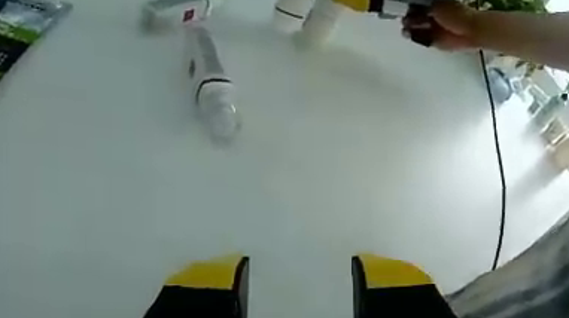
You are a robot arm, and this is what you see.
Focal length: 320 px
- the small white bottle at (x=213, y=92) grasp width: 33 mm
